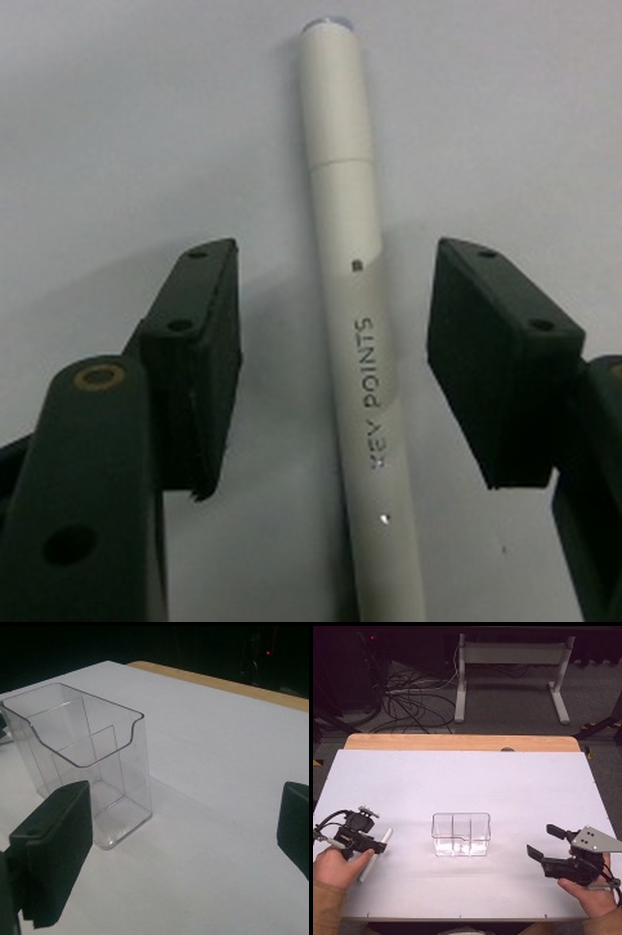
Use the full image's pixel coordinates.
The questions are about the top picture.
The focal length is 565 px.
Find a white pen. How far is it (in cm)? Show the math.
Location: (358, 322)
Opposite edges: (328, 325), (387, 318)
Size in the image = √((387 - 328)² + (325 - 318)²) = 59 px
Physical size ≈ 1.2 cm
Depth = focal length × physical size / size in the image = 565 × 1.2 / 59 = 11.5 cm
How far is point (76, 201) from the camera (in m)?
0.12
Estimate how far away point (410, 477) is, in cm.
12.1
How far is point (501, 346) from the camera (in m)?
0.08
